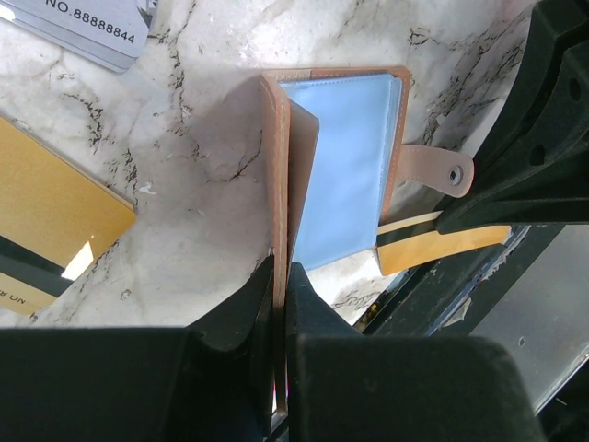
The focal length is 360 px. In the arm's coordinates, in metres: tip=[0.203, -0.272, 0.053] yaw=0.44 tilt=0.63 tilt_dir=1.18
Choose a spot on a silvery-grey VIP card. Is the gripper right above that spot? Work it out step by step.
Silvery-grey VIP card: pixel (107, 31)
Going straight down, the gripper lands at: (246, 231)
Error right in the image ≈ -0.045 m
Error up in the image ≈ 0.088 m
Image right, in the arm's axes = (cos(yaw), sin(yaw)) = (cos(0.44), sin(0.44)) = (0.905, 0.426)
Image up, in the arm's axes = (-sin(yaw), cos(yaw)) = (-0.426, 0.905)
Move = error right * image right + error up * image up = -0.045 * (0.905, 0.426) + 0.088 * (-0.426, 0.905) = (-0.078, 0.060) m
Target = tip + move = (0.203, -0.272) + (-0.078, 0.060) = (0.125, -0.212) m
Distance to move = sqrt((-0.078)^2 + 0.060^2) = 0.098 m
Lined up (within 0.02 m)? 0.098 >= 0.02, so no
